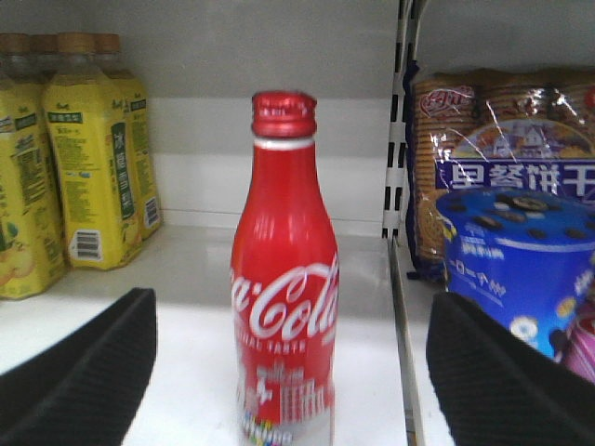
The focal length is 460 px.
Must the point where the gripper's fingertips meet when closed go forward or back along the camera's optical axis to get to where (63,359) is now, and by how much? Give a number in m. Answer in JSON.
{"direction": "back", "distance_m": 0.039}

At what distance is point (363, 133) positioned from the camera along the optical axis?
48.8cm

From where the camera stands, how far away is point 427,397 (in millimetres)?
285

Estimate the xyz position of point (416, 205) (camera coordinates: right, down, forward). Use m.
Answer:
(0.111, -0.001, 0.421)

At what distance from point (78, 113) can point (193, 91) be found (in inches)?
5.41

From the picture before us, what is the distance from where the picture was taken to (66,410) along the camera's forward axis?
7.2cm

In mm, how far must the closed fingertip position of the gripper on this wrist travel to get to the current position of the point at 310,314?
87

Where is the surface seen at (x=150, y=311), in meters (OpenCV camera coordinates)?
(-0.034, 0.024, 0.107)

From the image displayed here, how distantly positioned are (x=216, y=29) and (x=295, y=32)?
8.3cm

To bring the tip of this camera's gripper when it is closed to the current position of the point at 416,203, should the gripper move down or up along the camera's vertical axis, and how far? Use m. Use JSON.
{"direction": "up", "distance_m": 0.034}

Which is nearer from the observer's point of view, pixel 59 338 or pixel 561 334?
pixel 561 334

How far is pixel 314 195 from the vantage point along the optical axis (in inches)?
8.06

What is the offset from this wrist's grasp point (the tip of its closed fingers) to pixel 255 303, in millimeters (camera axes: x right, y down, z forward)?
(-18, 13, 83)

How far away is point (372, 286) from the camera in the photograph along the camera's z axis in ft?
1.370

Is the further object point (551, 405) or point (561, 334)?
point (561, 334)

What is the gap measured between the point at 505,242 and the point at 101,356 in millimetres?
220

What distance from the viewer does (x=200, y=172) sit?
531 millimetres

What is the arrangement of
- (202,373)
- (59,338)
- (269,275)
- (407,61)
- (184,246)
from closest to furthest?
1. (269,275)
2. (202,373)
3. (59,338)
4. (407,61)
5. (184,246)

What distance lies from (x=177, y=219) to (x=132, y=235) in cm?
9.7

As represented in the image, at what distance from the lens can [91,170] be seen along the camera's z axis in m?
0.413

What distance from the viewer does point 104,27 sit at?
0.491 m

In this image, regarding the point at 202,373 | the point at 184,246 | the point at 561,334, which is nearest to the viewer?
the point at 561,334

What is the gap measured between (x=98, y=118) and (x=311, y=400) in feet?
0.995

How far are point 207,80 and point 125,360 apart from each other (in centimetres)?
43.8

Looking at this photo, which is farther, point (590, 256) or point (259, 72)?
point (259, 72)

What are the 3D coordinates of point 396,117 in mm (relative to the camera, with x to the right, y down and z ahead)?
(105, -94, 483)

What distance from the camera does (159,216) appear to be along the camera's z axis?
1.781 ft
